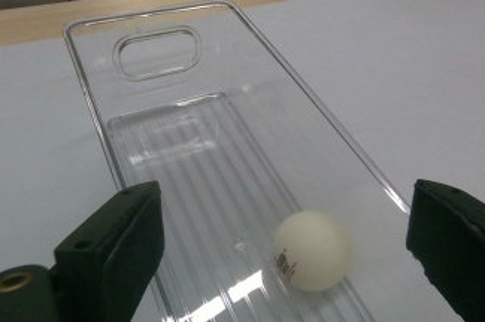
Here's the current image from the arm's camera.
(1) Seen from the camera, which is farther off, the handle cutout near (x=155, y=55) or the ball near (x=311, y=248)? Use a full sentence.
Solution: Comparing how far the handle cutout near (x=155, y=55) and the ball near (x=311, y=248) are from the camera, the farther is the handle cutout.
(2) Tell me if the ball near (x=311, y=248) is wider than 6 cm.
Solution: No
